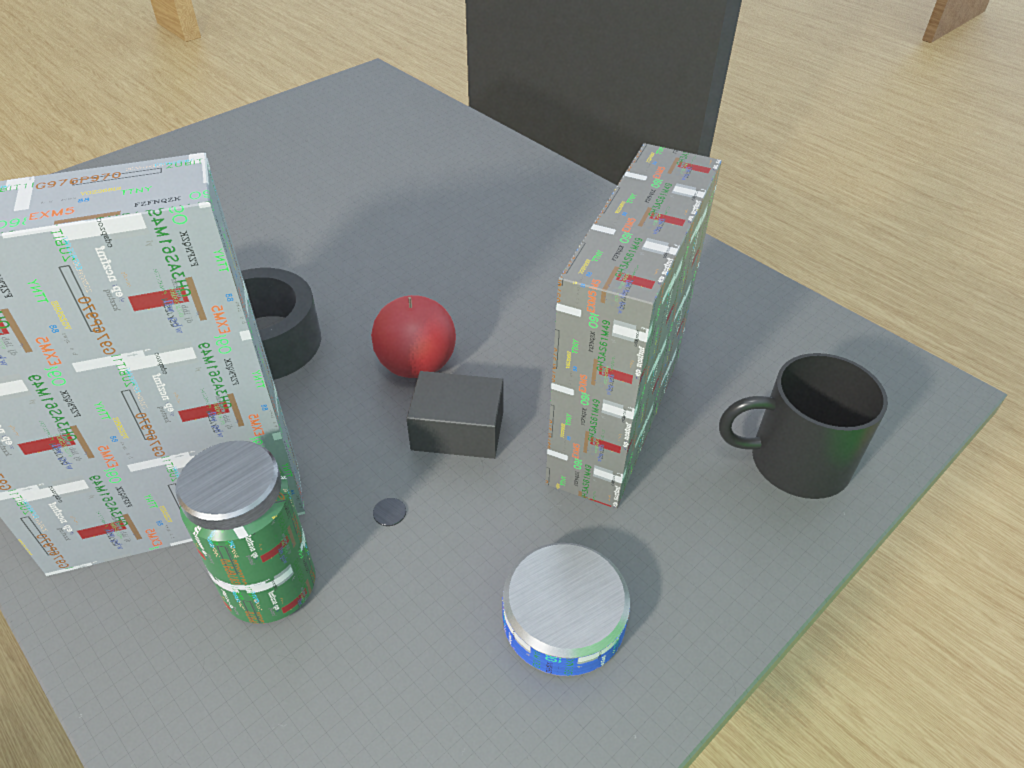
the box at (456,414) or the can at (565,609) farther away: The box.
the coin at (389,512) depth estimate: 610 mm.
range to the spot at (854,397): 627 mm.
